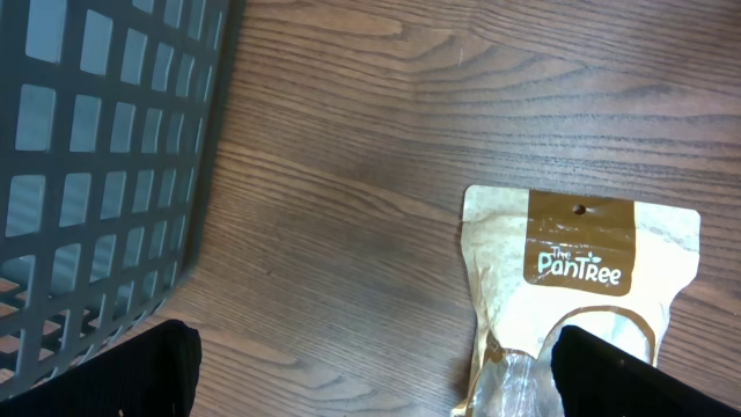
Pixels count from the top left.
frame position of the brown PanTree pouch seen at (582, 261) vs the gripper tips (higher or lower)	Higher
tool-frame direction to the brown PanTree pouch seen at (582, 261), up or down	Down
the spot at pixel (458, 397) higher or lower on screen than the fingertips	Lower
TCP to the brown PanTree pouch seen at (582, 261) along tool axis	0.14 m
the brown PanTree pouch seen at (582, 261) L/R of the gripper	Right
